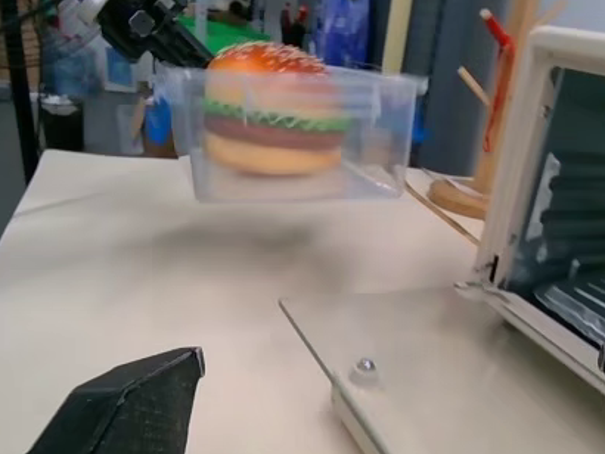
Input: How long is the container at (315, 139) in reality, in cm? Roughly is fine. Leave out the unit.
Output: 15
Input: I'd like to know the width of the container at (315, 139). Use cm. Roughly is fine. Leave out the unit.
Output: 8
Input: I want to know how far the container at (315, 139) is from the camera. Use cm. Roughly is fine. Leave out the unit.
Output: 37
